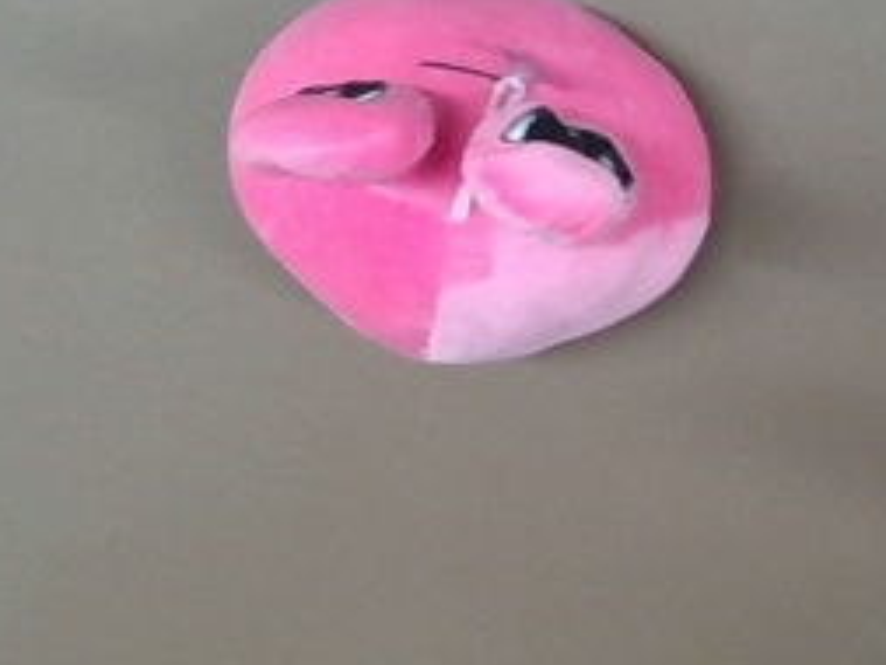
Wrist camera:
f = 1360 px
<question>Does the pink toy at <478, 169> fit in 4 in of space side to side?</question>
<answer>no</answer>
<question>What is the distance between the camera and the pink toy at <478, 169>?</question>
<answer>about 16.3 in</answer>
